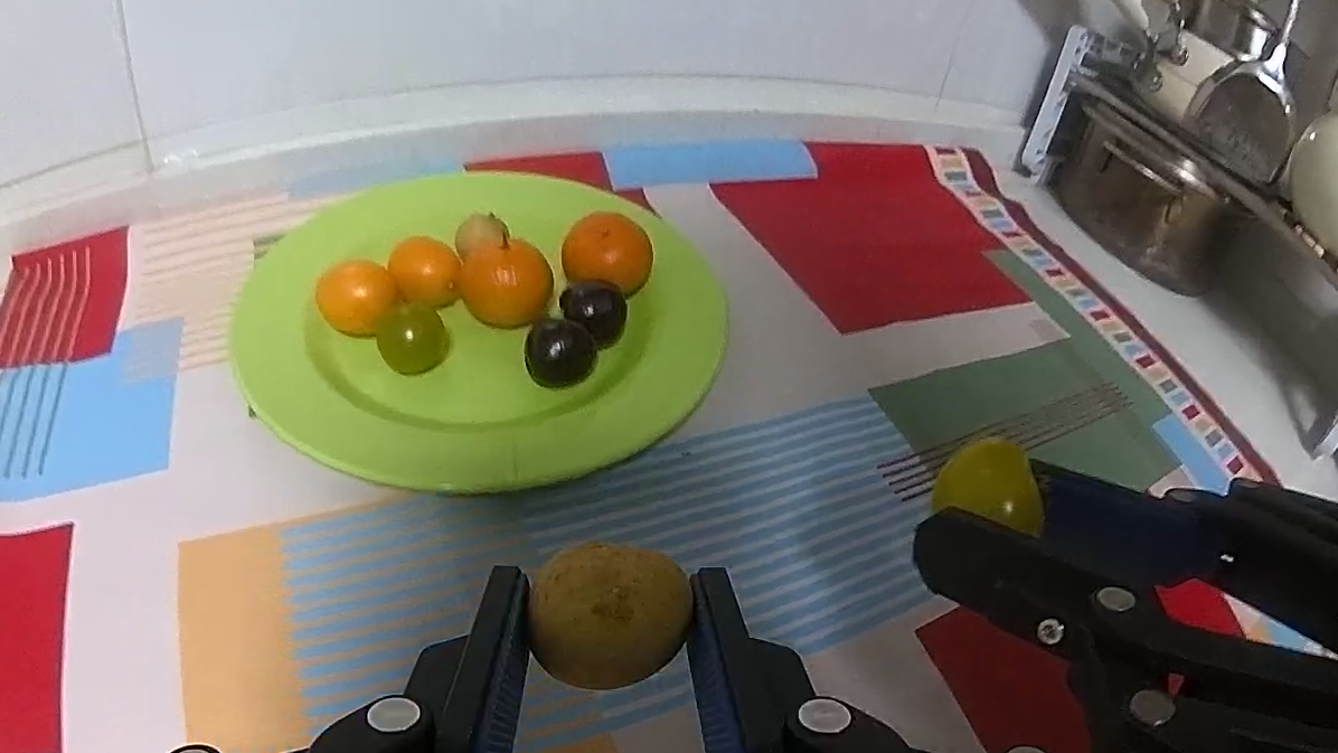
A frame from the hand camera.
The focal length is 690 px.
If the brown kiwi is ranked as more distant from the camera than the small pale fruit @ x=481, y=233, is that ranking wrong or correct?
=> wrong
If I'm facing the camera, should I look to my right or left of the green fruit @ x=412, y=336 to find the tomato @ x=987, y=485?
=> left
Which way does the tomato @ x=987, y=485 travel if it's shoved outward, away from the photo's middle, left or right?
=> right
In a depth visualization where nearer surfaces are drawn brighter, which would appear darker, the small pale fruit @ x=481, y=233 or the brown kiwi?
=> the small pale fruit
Suppose the image is a map with north at the top. Is the small pale fruit @ x=481, y=233 north of the brown kiwi?
=> yes
